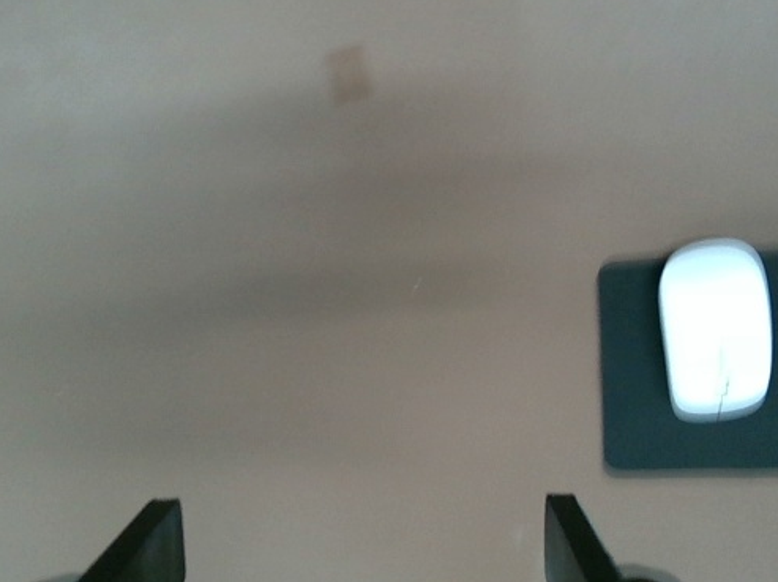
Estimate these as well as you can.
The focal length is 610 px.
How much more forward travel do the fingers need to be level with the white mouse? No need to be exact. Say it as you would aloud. twenty centimetres
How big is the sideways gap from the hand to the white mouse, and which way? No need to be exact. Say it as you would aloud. right: nineteen centimetres
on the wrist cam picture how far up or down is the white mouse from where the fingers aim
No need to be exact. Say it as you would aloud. up: four centimetres
